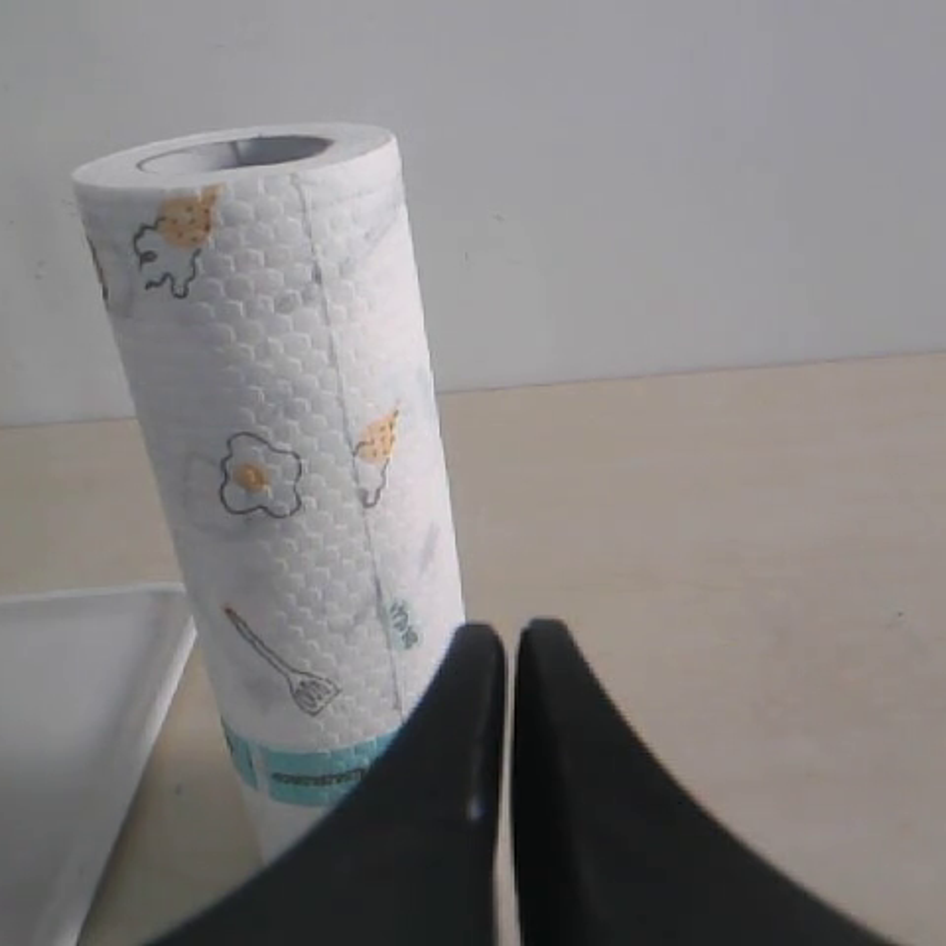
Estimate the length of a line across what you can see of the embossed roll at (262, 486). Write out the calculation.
Actual size ≈ 7.6 cm
Opposite edges: (165, 513), (437, 438)
Size in pixels = √((437 - 165)² + (513 - 438)²) = 282 px
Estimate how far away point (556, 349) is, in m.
0.700
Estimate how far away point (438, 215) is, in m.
0.650
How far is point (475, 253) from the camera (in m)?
0.663
